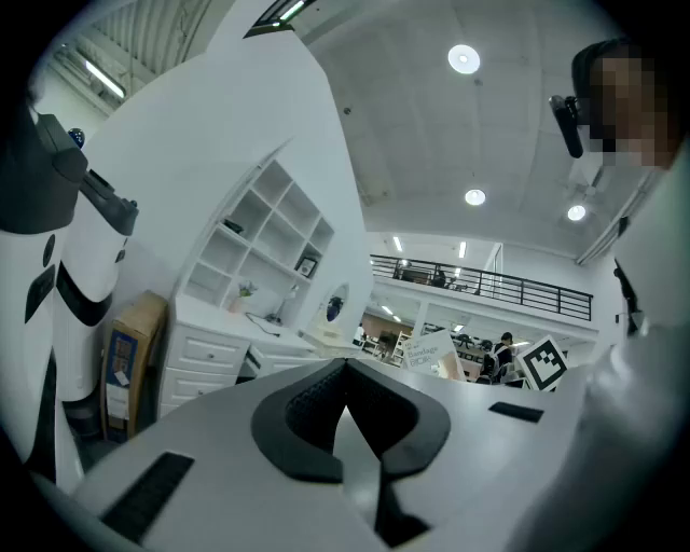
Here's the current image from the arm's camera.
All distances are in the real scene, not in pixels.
Judging from the image, how far is the spot at pixel 359,209 from the spot at pixel 339,284?
4.0 ft
Judging from the image, how far is the spot at pixel 483,201 from the spot at pixel 414,165?
7.4 ft
Judging from the image, how far is the spot at pixel 432,157 from the spot at pixel 392,141?
4.1 ft
What is the depth value of the spot at pixel 414,165?
13.6 ft
Report the depth value at the spot at pixel 359,209.
8.1 ft
